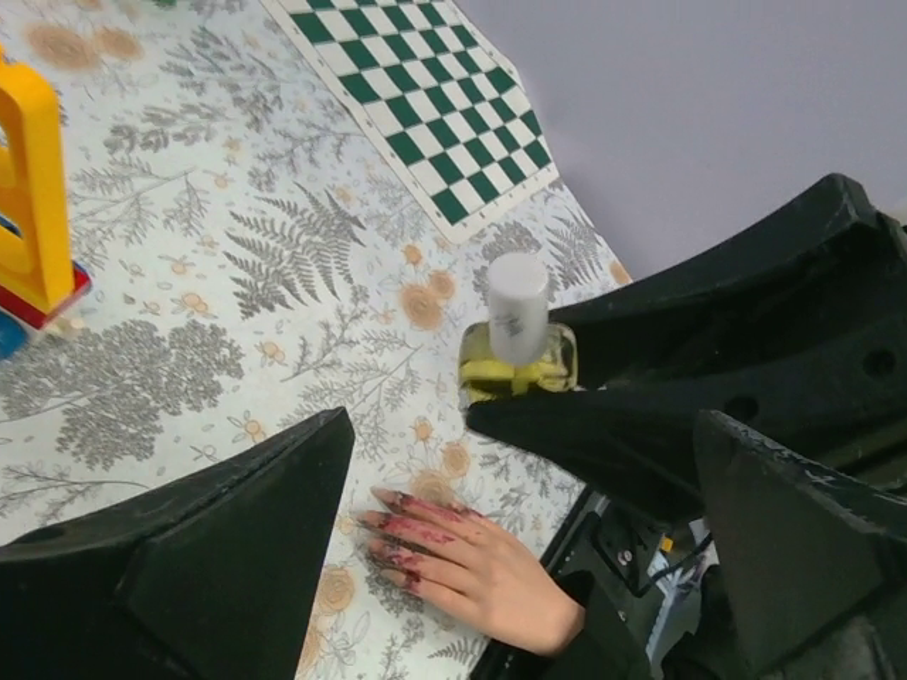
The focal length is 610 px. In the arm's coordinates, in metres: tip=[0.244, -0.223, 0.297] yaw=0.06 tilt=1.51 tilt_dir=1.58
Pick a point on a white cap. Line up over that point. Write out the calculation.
White cap: pixel (516, 298)
Going straight down, the gripper lands at: (163, 613)
Offset right in the image ≈ -0.013 m, after correcting for the viewing angle (in raw pixels, the point is right of the landing spot)
Offset up in the image ≈ 0.024 m
Image right, in the arm's axes = (cos(yaw), sin(yaw)) = (cos(0.06), sin(0.06)) = (0.998, 0.060)
Image up, in the arm's axes = (-sin(yaw), cos(yaw)) = (-0.060, 0.998)
Move = offset right × image right + offset up × image up = -0.013 × (0.998, 0.060) + 0.024 × (-0.060, 0.998) = (-0.014, 0.023) m
Goal = tip + move = (0.244, -0.223) + (-0.014, 0.023) = (0.230, -0.200) m
Distance to move = √((-0.014)² + 0.023²) = 0.027 m
Already lined up (within 0.02 m)? 0.027 ≥ 0.02, so no
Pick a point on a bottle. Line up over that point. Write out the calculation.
Bottle: pixel (516, 360)
Going straight down, the gripper lands at: (163, 613)
Offset right in the image ≈ 0.004 m
Offset up in the image ≈ 0.024 m
Image right, in the arm's axes = (cos(yaw), sin(yaw)) = (cos(0.06), sin(0.06)) = (0.998, 0.060)
Image up, in the arm's axes = (-sin(yaw), cos(yaw)) = (-0.060, 0.998)
Move = offset right × image right + offset up × image up = 0.004 × (0.998, 0.060) + 0.024 × (-0.060, 0.998) = (0.003, 0.024) m
Goal = tip + move = (0.244, -0.223) + (0.003, 0.024) = (0.247, -0.199) m
Distance to move = √(0.003² + 0.024²) = 0.024 m
Already lined up (within 0.02 m)? 0.024 ≥ 0.02, so no
